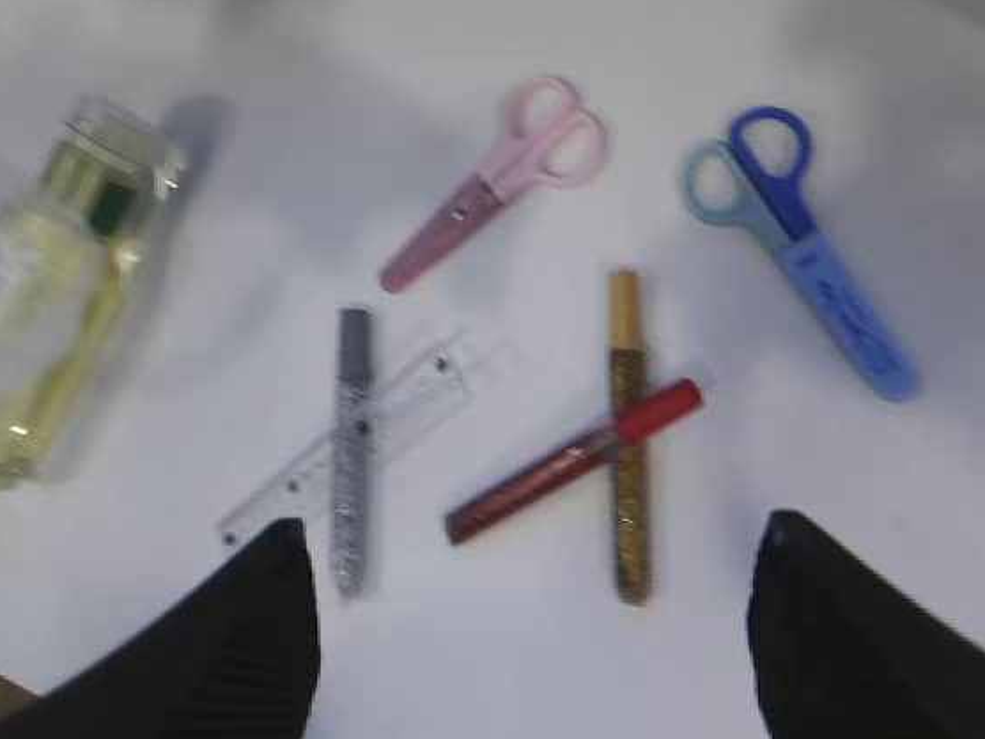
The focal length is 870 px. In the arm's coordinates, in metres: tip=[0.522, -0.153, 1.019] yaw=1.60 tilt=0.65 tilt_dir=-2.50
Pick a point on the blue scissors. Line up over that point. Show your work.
Blue scissors: at (771, 211)
Where the gripper would land: (760, 472)
Error right in the image ≈ 0.007 m
Error up in the image ≈ 0.101 m
Image right, in the arm's axes = (cos(yaw), sin(yaw)) = (cos(1.60), sin(1.60)) = (-0.029, 1.000)
Image up, in the arm's axes = (-sin(yaw), cos(yaw)) = (-1.000, -0.029)
Move = error right · image right + error up · image up = 0.007 · (-0.029, 1.000) + 0.101 · (-1.000, -0.029) = (-0.101, 0.004) m
Target = tip + move = (0.522, -0.153) + (-0.101, 0.004) = (0.421, -0.149) m
Distance to move = √((-0.101)² + 0.004²) = 0.101 m
Lined up before the move (within 0.02 m)? 0.101 ≥ 0.02, so no
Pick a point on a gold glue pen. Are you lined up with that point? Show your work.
Gold glue pen: at (626, 358)
Where the gripper would land: (760, 472)
Error right in the image ≈ -0.050 m
Error up in the image ≈ 0.045 m
Image right, in the arm's axes = (cos(yaw), sin(yaw)) = (cos(1.60), sin(1.60)) = (-0.029, 1.000)
Image up, in the arm's axes = (-sin(yaw), cos(yaw)) = (-1.000, -0.029)
Move = error right · image right + error up · image up = -0.050 · (-0.029, 1.000) + 0.045 · (-1.000, -0.029) = (-0.044, -0.051) m
Target = tip + move = (0.522, -0.153) + (-0.044, -0.051) = (0.478, -0.204) m
Distance to move = √((-0.044)² + (-0.051)²) = 0.067 m
Lined up (within 0.02 m)? 0.067 ≥ 0.02, so no
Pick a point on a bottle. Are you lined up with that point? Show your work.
Bottle: at (98, 204)
Where the gripper would land: (760, 472)
Error right in the image ≈ -0.314 m
Error up in the image ≈ 0.131 m
Image right, in the arm's axes = (cos(yaw), sin(yaw)) = (cos(1.60), sin(1.60)) = (-0.029, 1.000)
Image up, in the arm's axes = (-sin(yaw), cos(yaw)) = (-1.000, -0.029)
Move = error right · image right + error up · image up = -0.314 · (-0.029, 1.000) + 0.131 · (-1.000, -0.029) = (-0.122, -0.318) m
Target = tip + move = (0.522, -0.153) + (-0.122, -0.318) = (0.400, -0.471) m
Distance to move = √((-0.122)² + (-0.318)²) = 0.341 m
Lined up (within 0.02 m)? 0.341 ≥ 0.02, so no
